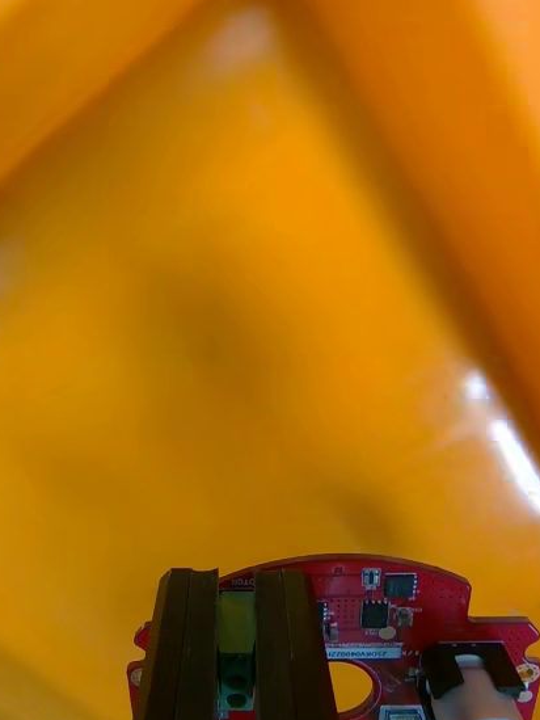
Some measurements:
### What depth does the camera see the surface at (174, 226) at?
14.3 centimeters.

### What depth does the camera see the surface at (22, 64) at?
12.3 centimeters.

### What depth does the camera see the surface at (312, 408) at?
17.1 centimeters.

